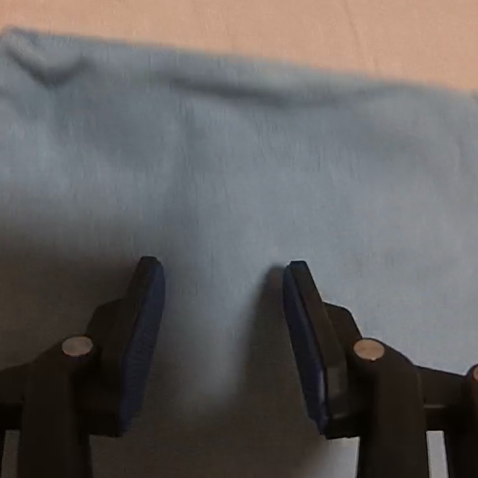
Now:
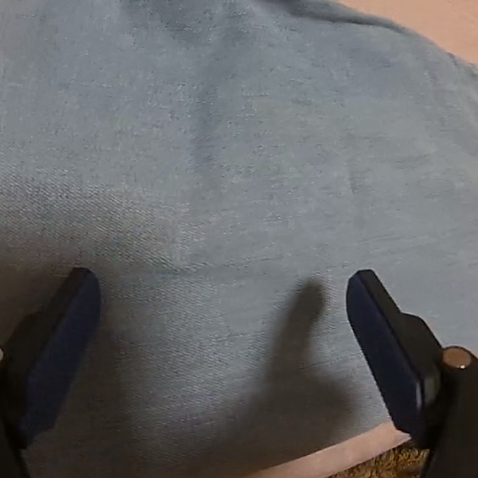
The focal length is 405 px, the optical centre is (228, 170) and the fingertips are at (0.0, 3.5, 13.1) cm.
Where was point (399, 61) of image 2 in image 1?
[420, 136]
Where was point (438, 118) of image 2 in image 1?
[465, 197]
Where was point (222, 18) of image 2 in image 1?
[173, 116]
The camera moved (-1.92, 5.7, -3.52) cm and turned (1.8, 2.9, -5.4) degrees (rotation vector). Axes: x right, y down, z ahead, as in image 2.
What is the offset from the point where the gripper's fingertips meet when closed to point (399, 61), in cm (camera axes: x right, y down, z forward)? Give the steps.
In image 1: (420, 136)
Lens distortion: too large to triangulate
Estimated depth: about 20.0 cm
Right of the camera: about 9.3 cm
Down from the camera: about -5.9 cm
From the fingertips = (right, down, depth) - fingertips = (9.3, -5.9, 20.0) - (0.0, 3.5, 13.1) = (9.3, -9.4, 6.9) cm
If I closed now, would that point be between the fingertips? no
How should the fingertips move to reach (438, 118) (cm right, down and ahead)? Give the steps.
In image 1: (465, 197)
Lens distortion: too large to triangulate
Estimated depth: about 21.4 cm
Right of the camera: about 12.3 cm
Down from the camera: about -3.1 cm
From the fingertips = (right, down, depth) - fingertips = (12.3, -3.1, 21.4) - (0.0, 3.5, 13.1) = (12.3, -6.6, 8.3) cm
If I closed now, would that point be between the fingertips? no
